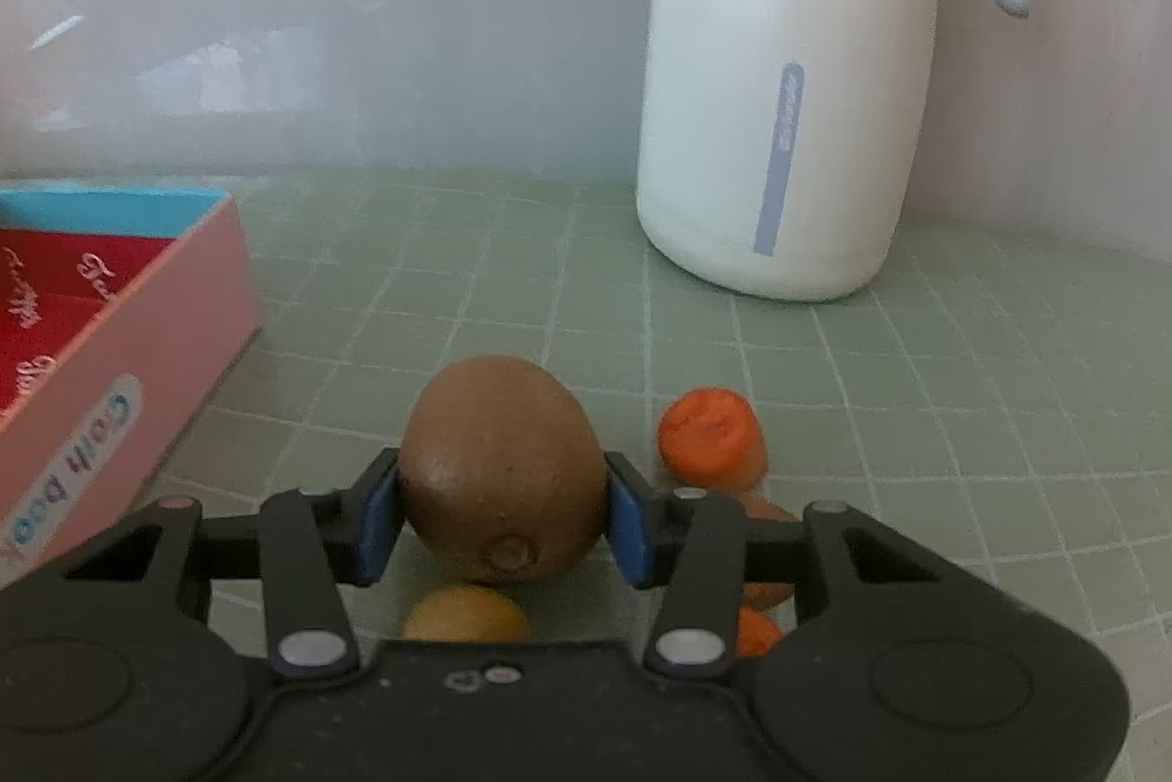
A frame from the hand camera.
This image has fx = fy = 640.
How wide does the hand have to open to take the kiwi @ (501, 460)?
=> I'd put it at 0.040 meters.
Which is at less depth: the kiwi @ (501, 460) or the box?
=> The kiwi is closer to the camera.
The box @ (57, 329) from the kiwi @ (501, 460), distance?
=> 0.236 meters or so.
